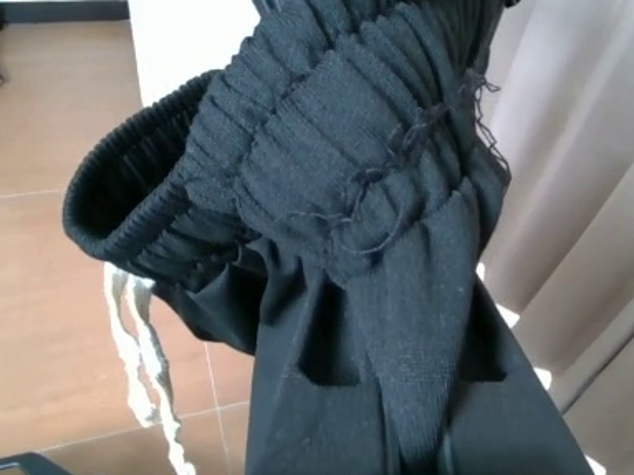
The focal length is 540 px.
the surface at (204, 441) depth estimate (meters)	1.14
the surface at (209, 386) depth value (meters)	1.22
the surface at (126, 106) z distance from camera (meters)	1.88
